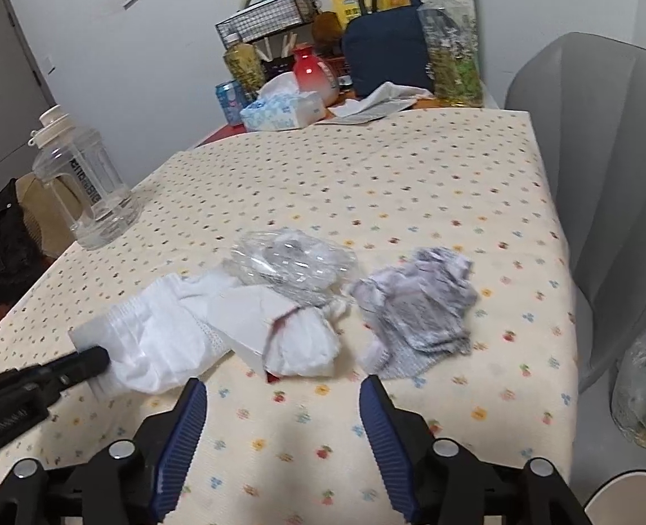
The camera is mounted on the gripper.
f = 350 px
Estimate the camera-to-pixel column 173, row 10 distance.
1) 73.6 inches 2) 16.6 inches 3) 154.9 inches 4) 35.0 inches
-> 4) 35.0 inches
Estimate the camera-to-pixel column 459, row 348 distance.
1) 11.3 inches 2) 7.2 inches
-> 2) 7.2 inches
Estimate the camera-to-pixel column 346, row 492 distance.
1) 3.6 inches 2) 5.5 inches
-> 2) 5.5 inches
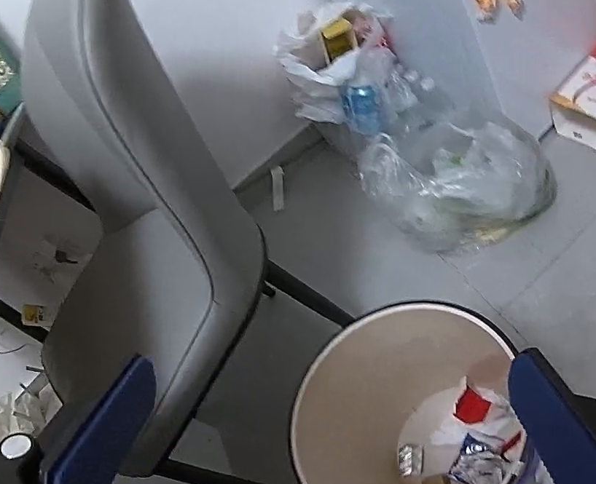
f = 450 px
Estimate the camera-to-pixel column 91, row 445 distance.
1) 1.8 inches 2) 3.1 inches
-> 2) 3.1 inches
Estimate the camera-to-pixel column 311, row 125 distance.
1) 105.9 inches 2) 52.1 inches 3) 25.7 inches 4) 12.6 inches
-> 2) 52.1 inches
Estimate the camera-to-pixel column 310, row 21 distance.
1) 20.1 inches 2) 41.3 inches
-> 2) 41.3 inches
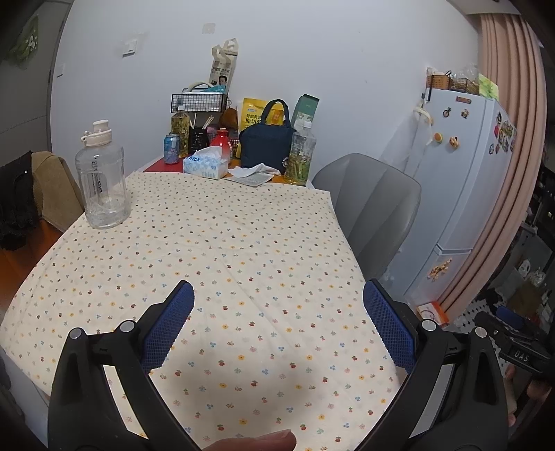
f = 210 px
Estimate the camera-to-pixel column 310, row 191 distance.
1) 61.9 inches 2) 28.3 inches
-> 2) 28.3 inches
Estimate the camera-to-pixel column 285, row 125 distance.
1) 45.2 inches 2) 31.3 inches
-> 2) 31.3 inches
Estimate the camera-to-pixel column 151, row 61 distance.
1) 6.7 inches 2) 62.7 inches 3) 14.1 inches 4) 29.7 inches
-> 4) 29.7 inches
